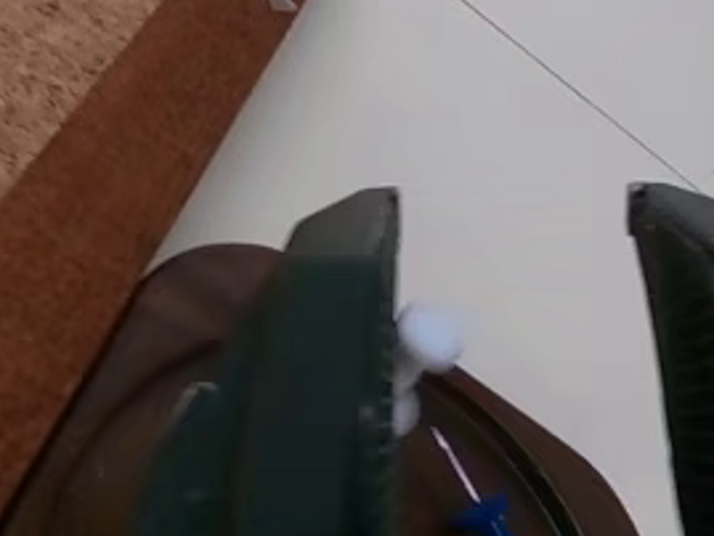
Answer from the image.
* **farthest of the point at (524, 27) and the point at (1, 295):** The point at (524, 27).
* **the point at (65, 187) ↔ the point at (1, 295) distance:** 17 mm.
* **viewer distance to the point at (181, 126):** 139 mm.
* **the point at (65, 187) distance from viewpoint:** 124 mm.
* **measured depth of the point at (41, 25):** 136 mm.
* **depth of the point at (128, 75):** 139 mm.
